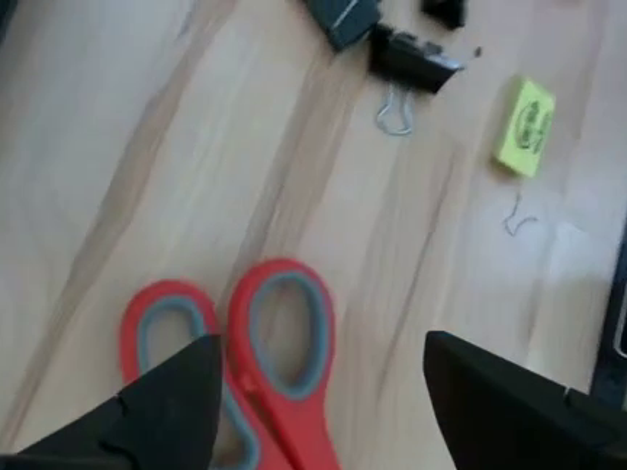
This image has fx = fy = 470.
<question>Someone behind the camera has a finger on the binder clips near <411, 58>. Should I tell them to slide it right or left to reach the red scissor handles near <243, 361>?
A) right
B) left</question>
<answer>B) left</answer>
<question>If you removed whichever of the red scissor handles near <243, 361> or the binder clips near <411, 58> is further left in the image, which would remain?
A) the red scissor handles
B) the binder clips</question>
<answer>B) the binder clips</answer>
